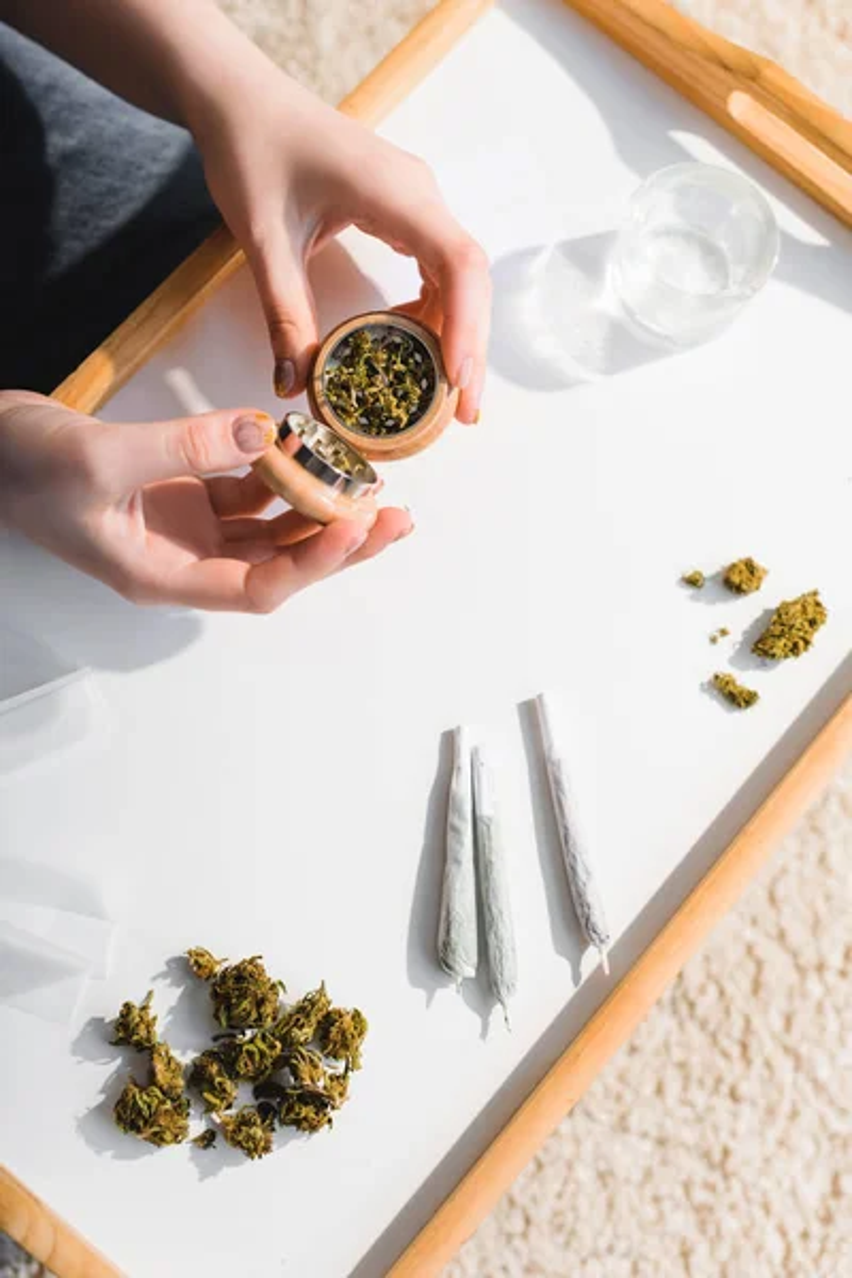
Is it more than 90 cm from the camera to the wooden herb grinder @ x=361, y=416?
No.
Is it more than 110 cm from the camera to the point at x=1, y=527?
No.
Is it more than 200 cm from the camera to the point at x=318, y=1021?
No.
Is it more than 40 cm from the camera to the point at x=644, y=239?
Yes.
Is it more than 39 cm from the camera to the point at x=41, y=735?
Yes.
